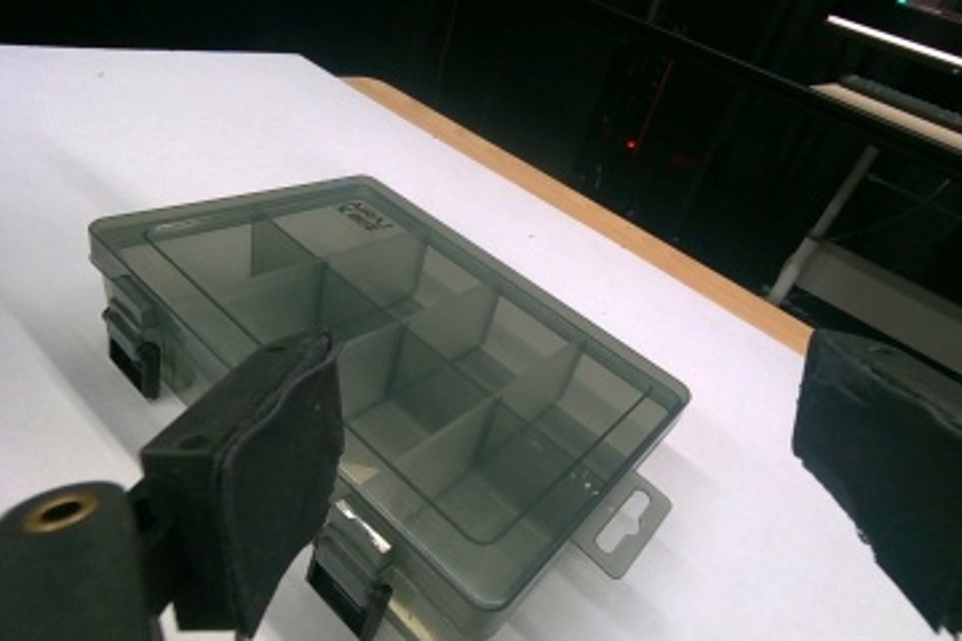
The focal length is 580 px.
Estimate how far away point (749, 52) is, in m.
1.540
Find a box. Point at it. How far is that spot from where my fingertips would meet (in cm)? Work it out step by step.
Where the fingertips would meet: at (563, 354), depth ≈ 11.2 cm
Box: at (509, 409), depth ≈ 20.4 cm
Forward = object depth - fingertip depth = 20.4 - 11.2 = 9.2 cm
Right of the fingertips ≈ -1.2 cm
Down from the fingertips ≈ 2.5 cm
Distance = √(forward² + right² + down²) = √(9.2² + (-1.2)² + 2.5²) = 9.6 cm
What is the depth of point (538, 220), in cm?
43.6
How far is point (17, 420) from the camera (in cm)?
19.1
